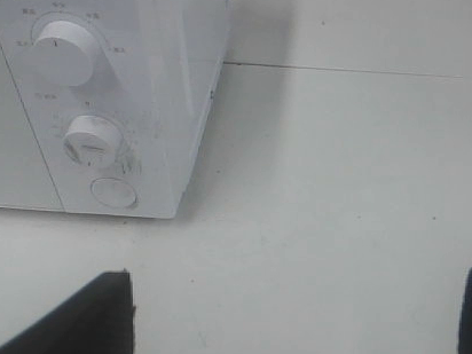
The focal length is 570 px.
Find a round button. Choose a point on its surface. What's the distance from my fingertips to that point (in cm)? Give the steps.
Where the fingertips would meet: at (298, 311), depth ~ 12.0 cm
Round button: at (112, 193), depth ~ 45.6 cm
Forward = object depth - fingertip depth = 45.6 - 12.0 = 33.6 cm
Right of the fingertips ~ -14.7 cm
Down from the fingertips ~ -0.7 cm
Total distance = sqrt(forward**2 + right**2 + down**2) = sqrt(33.6**2 + (-14.7)**2 + (-0.7)**2) = 36.7 cm
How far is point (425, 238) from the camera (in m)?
0.488
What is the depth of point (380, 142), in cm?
57.4
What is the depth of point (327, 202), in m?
0.515
